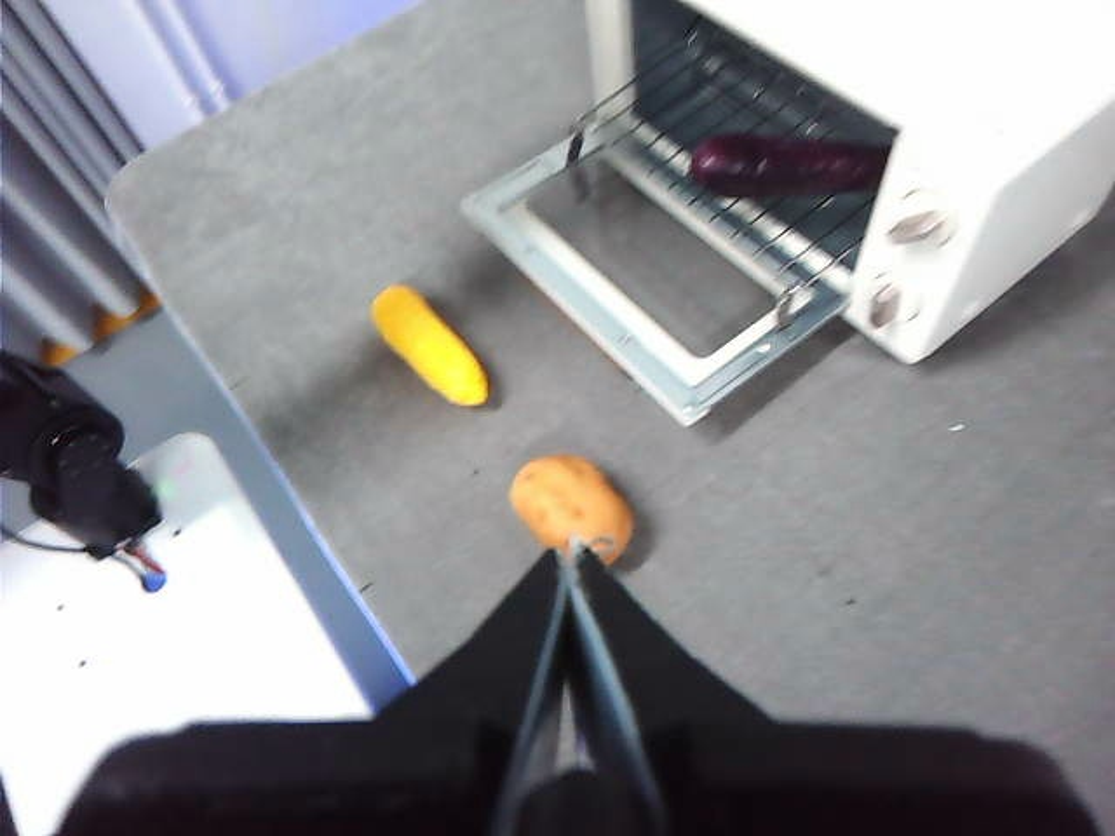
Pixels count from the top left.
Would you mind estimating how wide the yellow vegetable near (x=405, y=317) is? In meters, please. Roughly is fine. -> 0.04 m
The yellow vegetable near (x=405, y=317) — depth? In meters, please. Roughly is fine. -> 0.63 m
